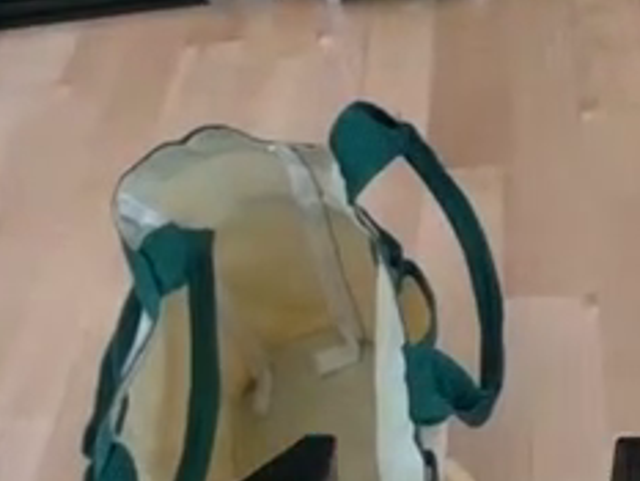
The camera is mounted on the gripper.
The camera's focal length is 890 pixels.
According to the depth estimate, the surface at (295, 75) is 25.1 in from the camera.
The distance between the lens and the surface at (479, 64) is 23.6 in.
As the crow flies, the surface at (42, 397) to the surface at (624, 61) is 16.1 in.
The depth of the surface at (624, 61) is 22.4 in.
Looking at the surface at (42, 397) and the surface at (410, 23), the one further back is the surface at (410, 23).
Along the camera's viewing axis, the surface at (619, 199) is 19.4 in out.
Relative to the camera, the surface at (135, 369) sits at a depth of 12.9 in.
